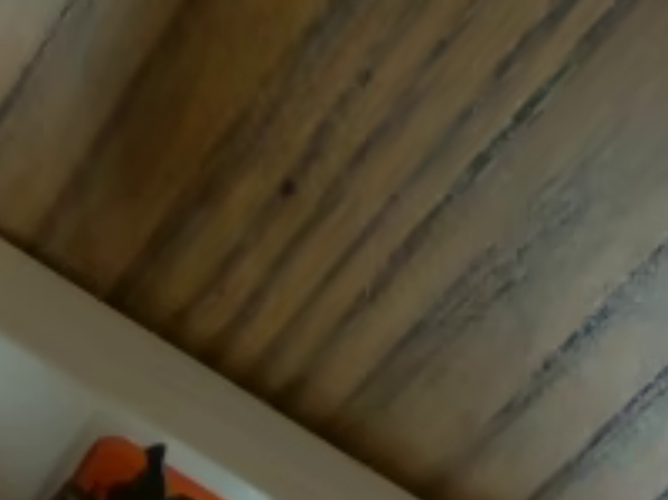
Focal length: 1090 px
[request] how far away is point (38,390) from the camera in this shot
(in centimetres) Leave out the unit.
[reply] 9.8
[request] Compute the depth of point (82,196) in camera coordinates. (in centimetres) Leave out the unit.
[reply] 11.1
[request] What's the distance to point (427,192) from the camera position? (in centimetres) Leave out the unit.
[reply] 11.3
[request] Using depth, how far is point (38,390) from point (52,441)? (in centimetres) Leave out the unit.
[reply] 0.5
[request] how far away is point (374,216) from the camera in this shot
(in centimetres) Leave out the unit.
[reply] 11.3
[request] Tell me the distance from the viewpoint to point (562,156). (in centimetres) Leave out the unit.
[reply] 11.2
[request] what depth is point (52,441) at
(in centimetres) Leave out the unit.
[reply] 9.9
